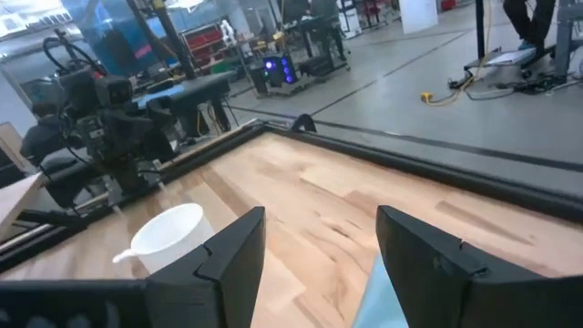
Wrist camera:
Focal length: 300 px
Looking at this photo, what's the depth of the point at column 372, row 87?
Depth: 393.6cm.
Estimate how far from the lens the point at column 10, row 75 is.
The depth is 403.9cm.
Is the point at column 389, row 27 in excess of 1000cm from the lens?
No
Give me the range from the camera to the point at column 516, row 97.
Around 243.2cm.
